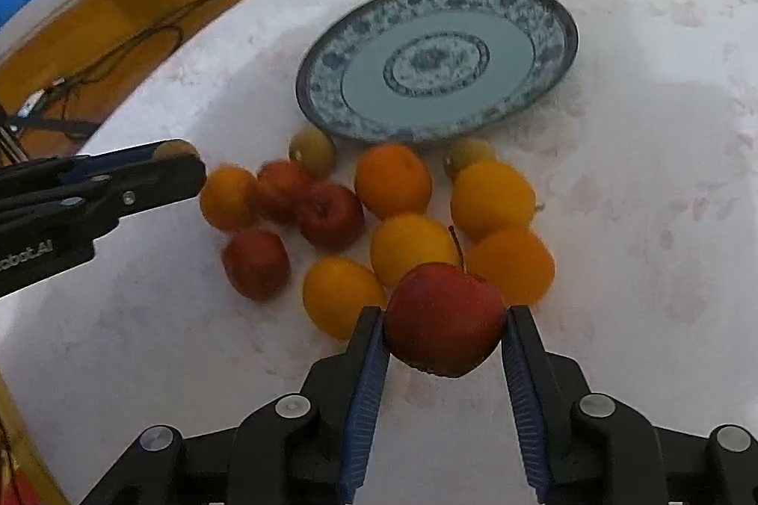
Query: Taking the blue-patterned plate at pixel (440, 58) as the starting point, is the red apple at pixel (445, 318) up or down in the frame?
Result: down
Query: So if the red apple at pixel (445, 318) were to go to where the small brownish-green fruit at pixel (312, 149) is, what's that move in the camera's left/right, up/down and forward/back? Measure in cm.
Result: left 6.8, up 5.5, forward 12.5
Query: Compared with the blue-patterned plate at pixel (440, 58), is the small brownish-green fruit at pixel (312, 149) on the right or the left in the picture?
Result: left
